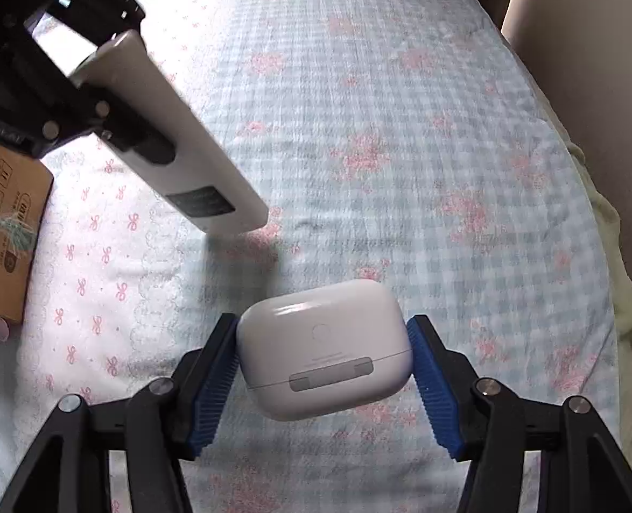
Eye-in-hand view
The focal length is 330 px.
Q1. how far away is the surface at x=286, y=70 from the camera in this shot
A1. 28.7 cm.

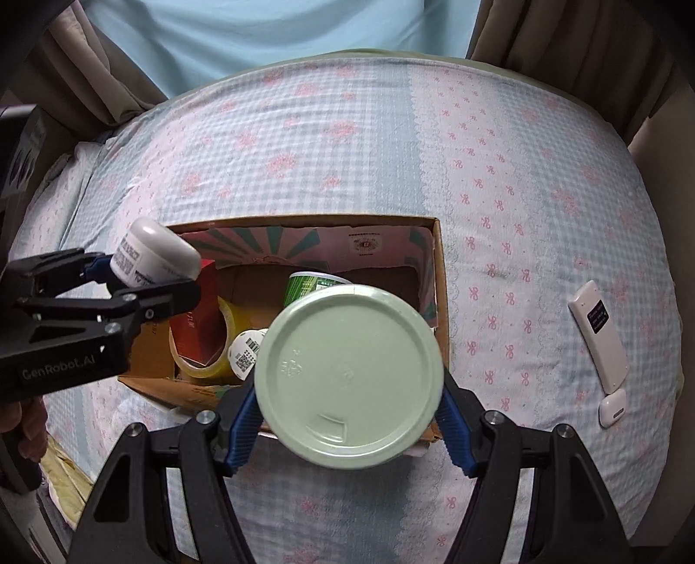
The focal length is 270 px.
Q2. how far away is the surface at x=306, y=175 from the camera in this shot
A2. 30.3 cm.

